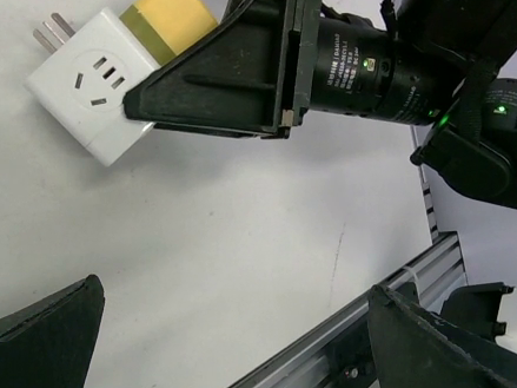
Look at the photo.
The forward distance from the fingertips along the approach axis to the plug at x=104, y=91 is 12.7 cm.
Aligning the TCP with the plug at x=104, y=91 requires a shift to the left.
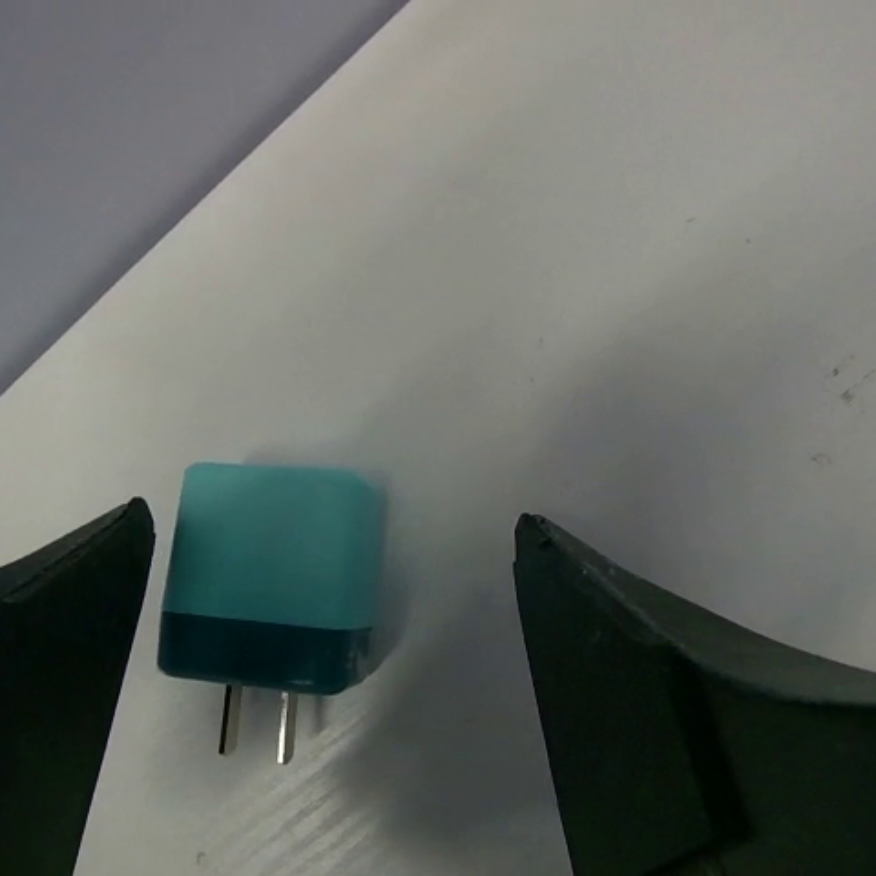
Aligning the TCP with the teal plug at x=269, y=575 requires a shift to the left.
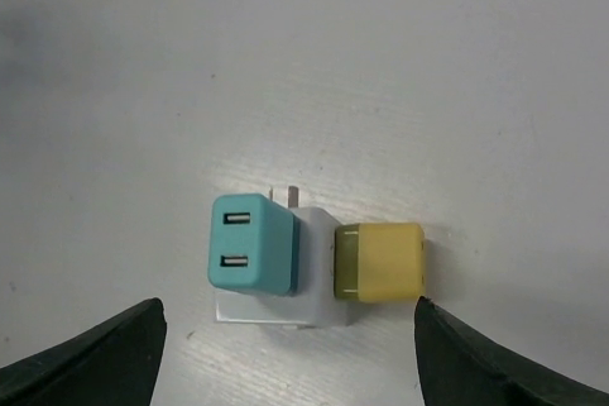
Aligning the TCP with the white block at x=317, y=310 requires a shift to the right.
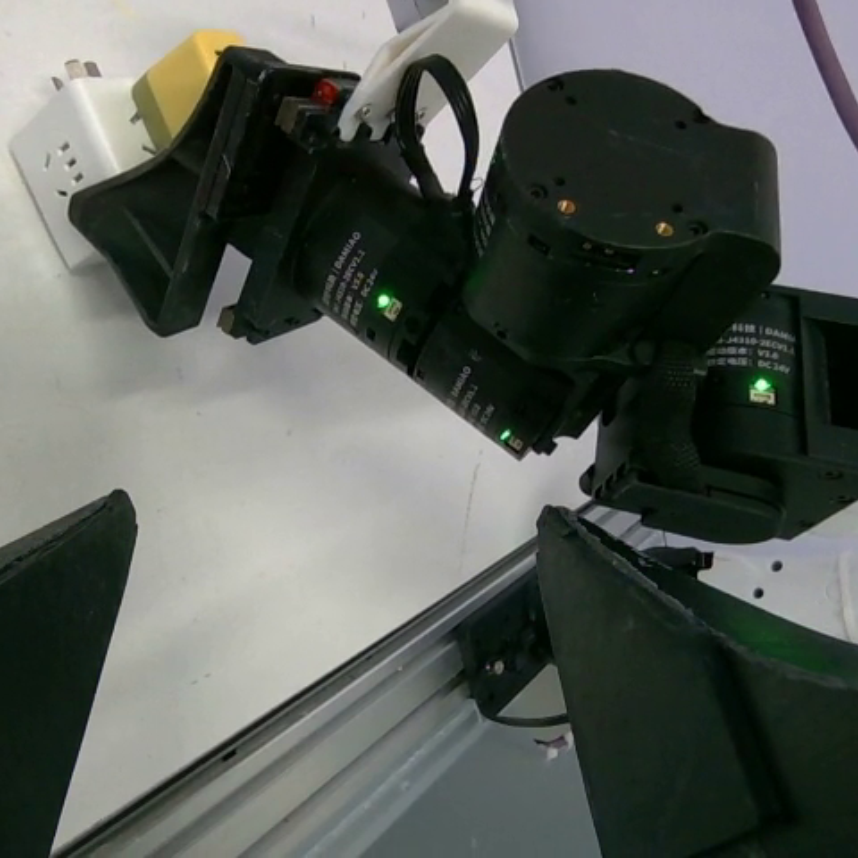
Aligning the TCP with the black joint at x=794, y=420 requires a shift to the right.
